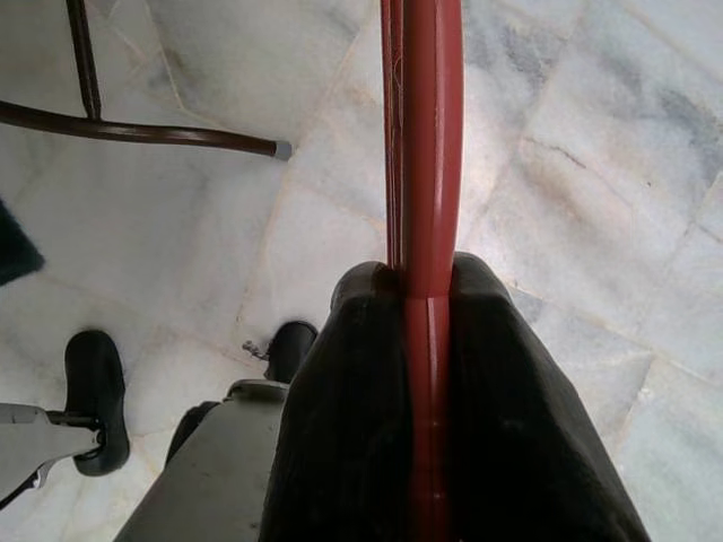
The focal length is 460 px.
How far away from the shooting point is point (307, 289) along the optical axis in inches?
24.17

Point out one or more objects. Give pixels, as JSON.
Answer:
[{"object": "hanger", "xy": [427, 147]}]

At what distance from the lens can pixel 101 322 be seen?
2.008 ft

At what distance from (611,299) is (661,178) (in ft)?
0.591

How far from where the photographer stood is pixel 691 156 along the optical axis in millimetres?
623

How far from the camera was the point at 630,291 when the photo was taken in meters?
0.625

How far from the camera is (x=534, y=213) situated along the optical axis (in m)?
0.620

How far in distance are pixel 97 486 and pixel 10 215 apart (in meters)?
0.387

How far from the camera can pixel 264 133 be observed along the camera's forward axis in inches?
24.20

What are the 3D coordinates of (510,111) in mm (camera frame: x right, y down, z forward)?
(198, -216, 617)

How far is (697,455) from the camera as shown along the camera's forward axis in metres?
0.630

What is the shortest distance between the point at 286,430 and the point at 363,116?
0.601m

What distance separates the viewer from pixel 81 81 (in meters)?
0.488

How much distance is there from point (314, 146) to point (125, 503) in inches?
21.60

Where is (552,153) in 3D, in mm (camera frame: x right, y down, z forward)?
(257, -159, 618)
